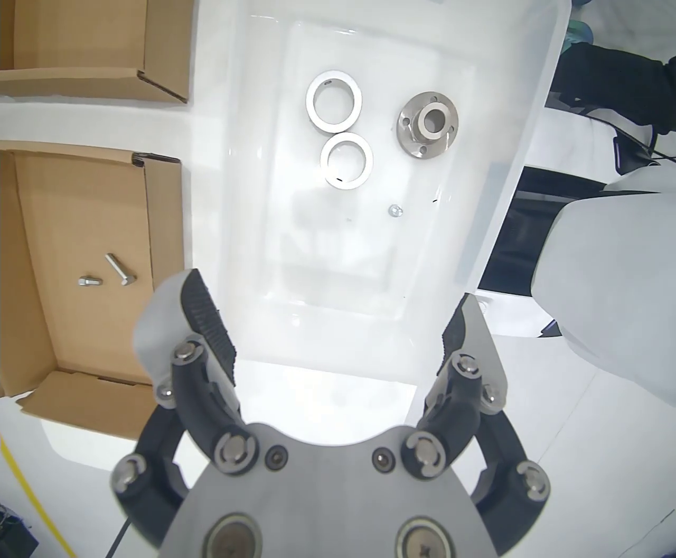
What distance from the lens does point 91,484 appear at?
1.484 metres

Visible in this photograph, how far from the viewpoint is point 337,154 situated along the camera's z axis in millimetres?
245

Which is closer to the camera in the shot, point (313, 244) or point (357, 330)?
point (313, 244)

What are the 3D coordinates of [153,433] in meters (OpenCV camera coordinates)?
(-0.056, 0.047, 0.076)

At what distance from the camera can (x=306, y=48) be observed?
8.47 inches

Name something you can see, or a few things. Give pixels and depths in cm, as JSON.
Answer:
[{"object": "tabletop", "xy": [64, 121], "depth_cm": 23.3}]

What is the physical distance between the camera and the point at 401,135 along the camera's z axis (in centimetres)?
23.4

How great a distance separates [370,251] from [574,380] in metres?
1.588

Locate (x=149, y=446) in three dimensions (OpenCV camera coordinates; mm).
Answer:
(-54, 50, 72)

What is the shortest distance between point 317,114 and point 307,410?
1.199 feet

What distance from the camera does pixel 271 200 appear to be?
261 millimetres

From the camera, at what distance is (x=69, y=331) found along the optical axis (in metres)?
0.317

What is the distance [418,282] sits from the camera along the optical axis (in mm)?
292

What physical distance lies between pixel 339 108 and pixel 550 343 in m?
1.405

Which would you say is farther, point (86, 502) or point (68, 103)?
point (86, 502)

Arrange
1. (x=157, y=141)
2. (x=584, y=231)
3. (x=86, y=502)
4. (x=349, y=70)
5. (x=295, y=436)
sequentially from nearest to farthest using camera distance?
(x=349, y=70)
(x=157, y=141)
(x=584, y=231)
(x=295, y=436)
(x=86, y=502)

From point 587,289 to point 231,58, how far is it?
1.396 feet

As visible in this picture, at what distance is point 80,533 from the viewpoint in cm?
174.0
